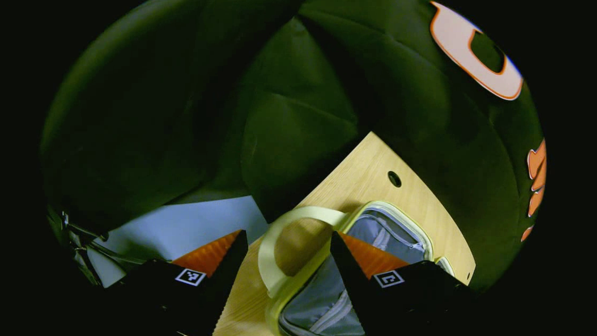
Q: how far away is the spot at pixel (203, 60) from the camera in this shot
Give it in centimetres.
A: About 31.6 cm.
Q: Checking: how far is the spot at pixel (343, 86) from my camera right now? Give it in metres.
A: Looks like 0.478 m.
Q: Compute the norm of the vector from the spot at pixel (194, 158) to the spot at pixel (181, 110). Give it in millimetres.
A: About 268 mm.
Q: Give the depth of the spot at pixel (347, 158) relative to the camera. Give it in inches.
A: Roughly 16.4 in from the viewpoint.
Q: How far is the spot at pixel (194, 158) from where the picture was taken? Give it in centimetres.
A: 60.6 cm.
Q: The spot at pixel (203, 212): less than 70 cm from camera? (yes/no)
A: No
